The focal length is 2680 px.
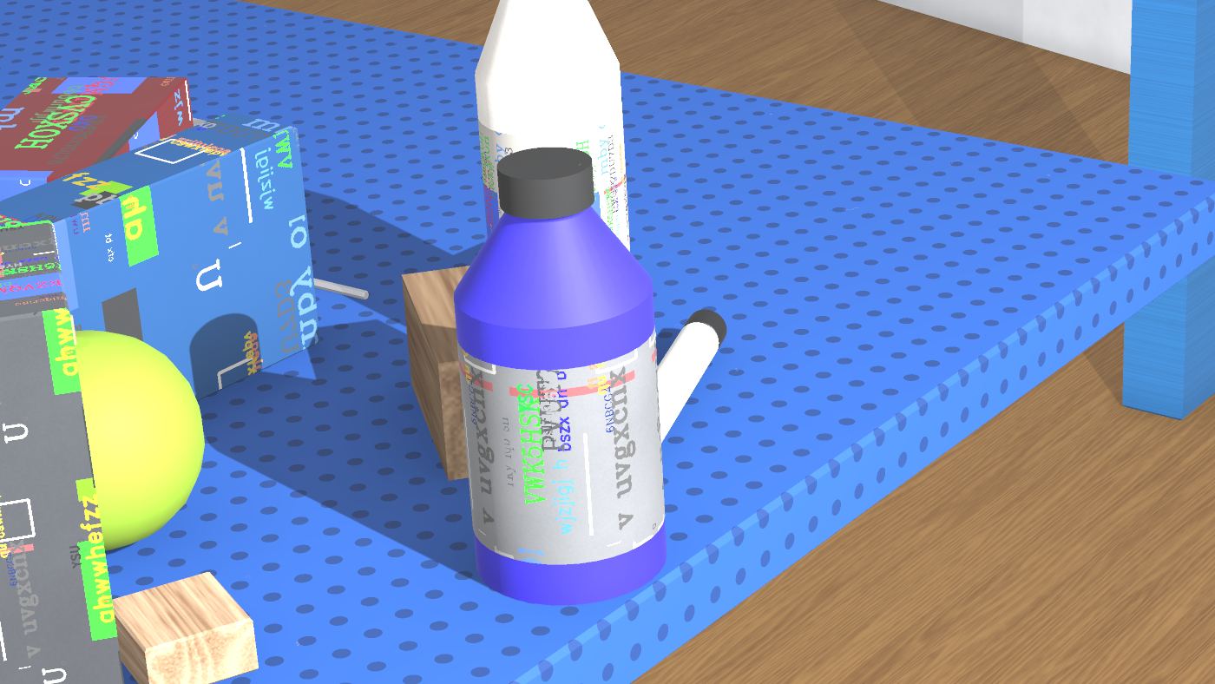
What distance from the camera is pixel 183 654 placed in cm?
82.6

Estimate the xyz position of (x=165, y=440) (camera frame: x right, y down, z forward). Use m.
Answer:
(-0.147, 0.033, 0.892)

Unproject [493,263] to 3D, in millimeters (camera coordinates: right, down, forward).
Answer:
(-36, -25, 841)

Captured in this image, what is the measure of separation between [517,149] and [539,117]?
1.6cm

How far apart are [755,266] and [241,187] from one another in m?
0.227

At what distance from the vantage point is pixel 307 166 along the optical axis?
1269 millimetres

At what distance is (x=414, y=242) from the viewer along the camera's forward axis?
1170 millimetres

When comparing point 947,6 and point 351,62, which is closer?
point 351,62

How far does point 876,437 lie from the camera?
97.2cm

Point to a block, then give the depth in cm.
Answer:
[185,633], 82.7 cm

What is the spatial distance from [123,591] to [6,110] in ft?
0.994

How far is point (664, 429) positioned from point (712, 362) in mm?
79

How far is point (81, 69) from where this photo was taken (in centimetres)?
142.9

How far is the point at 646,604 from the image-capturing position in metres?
0.873

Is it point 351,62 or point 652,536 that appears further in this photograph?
point 351,62

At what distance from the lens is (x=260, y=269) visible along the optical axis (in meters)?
1.040

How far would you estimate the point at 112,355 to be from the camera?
0.897m

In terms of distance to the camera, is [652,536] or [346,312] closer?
[652,536]
